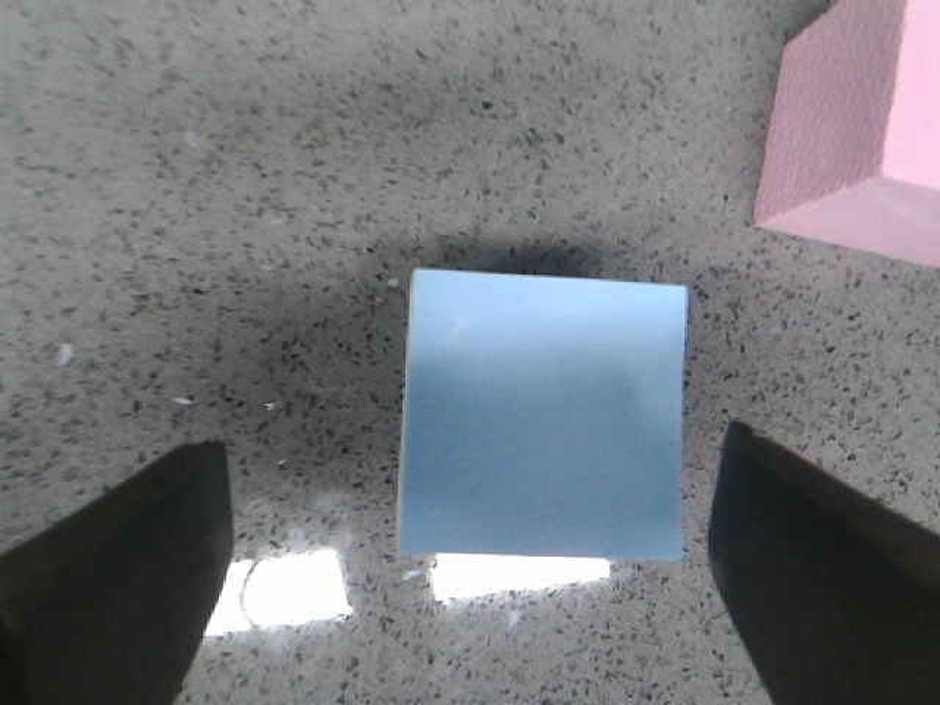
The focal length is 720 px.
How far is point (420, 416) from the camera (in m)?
0.152
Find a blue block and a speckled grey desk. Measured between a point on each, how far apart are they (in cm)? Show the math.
Blue block: pixel (542, 416), depth ~ 15.4 cm
Speckled grey desk: pixel (221, 221), depth ~ 21.0 cm
Offset across the image ~ 10.1 cm
Depth offset = 21.0 - 15.4 = 5.6 cm
Straight-line distance = sqrt(offset across the image**2 + depth offset**2) = sqrt(10.1**2 + 5.6**2) = 11.5 cm
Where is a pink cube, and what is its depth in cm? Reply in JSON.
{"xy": [861, 125], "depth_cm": 17.8}
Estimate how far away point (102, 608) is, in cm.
6.9
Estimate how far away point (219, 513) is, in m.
0.096
